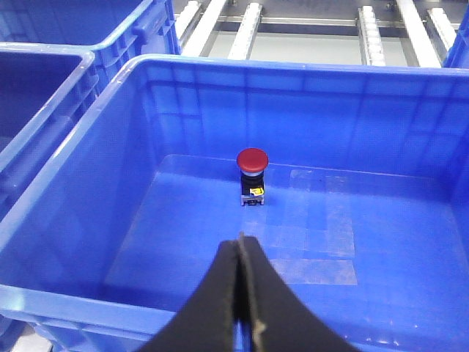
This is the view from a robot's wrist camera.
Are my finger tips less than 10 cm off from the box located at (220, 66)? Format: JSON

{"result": false}

